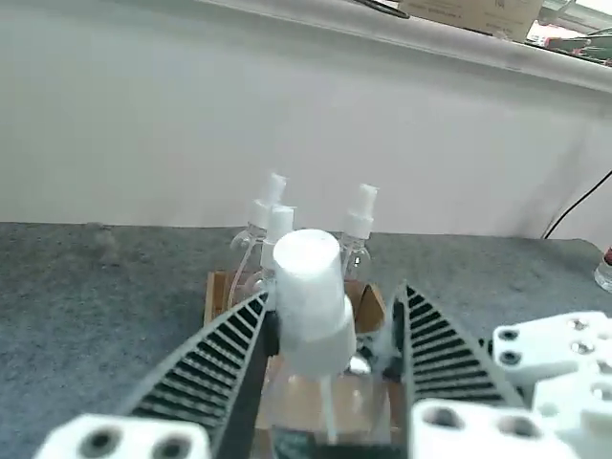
[request] Depth estimate for the surface at (x=499, y=266), please. Measure in mm. Just the number.
[reply] 693
[request] Which is closer: the surface at (x=432, y=141), the surface at (x=72, y=411)?
[reply] surface at (x=72, y=411)
[request] Please estimate how far the surface at (x=432, y=141) lies from the surface at (x=340, y=85). Measure in mm. Just the number.
[reply] 177
[request] distance from the surface at (x=72, y=411) to the surface at (x=205, y=110) (mm)? Just the number.
[reply] 344
